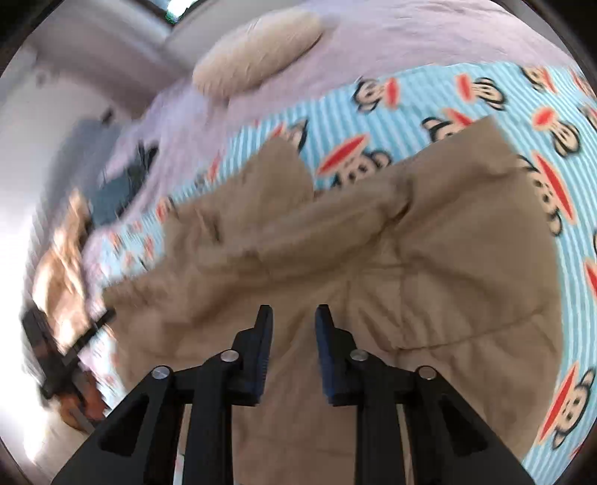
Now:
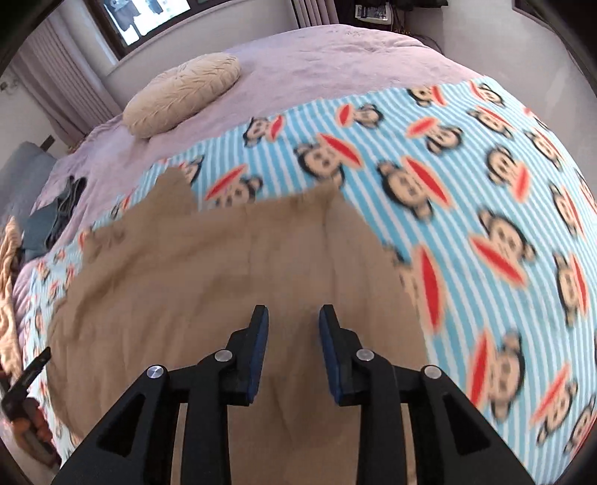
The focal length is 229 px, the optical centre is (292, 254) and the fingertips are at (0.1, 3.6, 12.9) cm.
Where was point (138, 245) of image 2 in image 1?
[239, 226]
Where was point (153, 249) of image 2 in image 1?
[261, 232]
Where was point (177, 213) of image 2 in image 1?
[290, 190]
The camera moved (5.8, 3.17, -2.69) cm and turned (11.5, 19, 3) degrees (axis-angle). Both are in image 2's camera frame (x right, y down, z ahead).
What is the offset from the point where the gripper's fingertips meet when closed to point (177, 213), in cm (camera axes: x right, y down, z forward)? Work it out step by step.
In image 1: (290, 190)
Lens distortion: too large to triangulate
Estimated depth ≈ 21.1 cm
Right of the camera ≈ -11.7 cm
Down from the camera ≈ -4.2 cm
From the fingertips = (right, down, depth) - fingertips = (-11.7, -4.2, 21.1) - (0.1, 3.6, 12.9) = (-11.8, -7.8, 8.2) cm
Between the fingers? no
